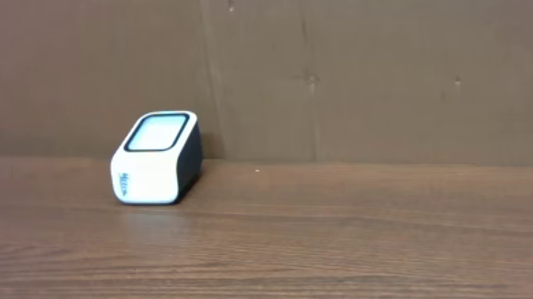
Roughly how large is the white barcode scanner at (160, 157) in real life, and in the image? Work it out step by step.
Real size: about 11.1 cm
Opposite edges: (113, 157), (201, 157)
Size in pixels = 201 - 113 = 88 px
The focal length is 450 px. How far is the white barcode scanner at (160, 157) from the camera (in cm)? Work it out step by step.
Distance = focal length * real size / size in pixels = 450 * 11.1 / 88 = 56.8 cm
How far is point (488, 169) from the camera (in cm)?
59.1
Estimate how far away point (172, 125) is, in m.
0.598
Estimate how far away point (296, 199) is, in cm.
55.6
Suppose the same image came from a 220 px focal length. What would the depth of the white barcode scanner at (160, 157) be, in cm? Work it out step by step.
Distance = focal length * real size / size in pixels = 220 * 11.1 / 88 = 27.8 cm
